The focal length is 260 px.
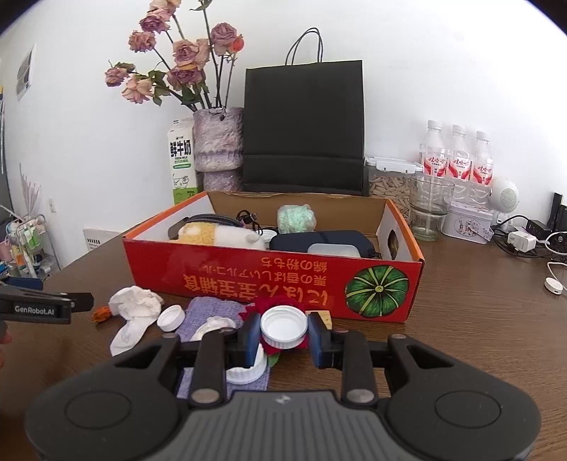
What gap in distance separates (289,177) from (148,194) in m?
0.556

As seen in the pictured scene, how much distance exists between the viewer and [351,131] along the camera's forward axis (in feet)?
1.462

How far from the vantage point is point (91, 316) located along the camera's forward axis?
0.235 meters

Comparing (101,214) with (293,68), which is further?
(101,214)

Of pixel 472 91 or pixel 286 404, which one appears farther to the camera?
pixel 472 91

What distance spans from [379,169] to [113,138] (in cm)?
91.2

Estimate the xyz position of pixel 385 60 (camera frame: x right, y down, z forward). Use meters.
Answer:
(0.231, -0.446, 0.446)

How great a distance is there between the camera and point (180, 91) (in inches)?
21.15

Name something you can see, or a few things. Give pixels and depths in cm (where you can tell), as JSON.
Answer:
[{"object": "red box", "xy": [269, 284], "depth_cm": 25.1}, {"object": "purple cloth", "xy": [213, 312]}, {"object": "white cap", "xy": [284, 326], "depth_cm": 13.0}]

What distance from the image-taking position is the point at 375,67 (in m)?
0.462

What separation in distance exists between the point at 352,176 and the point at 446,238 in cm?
22.3

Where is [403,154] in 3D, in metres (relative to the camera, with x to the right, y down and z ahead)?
(0.275, -0.236, 0.535)

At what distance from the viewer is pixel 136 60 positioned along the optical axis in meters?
0.600

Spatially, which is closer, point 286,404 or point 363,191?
point 286,404

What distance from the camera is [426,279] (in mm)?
315

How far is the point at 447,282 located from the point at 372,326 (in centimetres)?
15.3

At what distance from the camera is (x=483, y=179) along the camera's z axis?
44.1 centimetres

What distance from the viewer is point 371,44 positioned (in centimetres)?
43.7
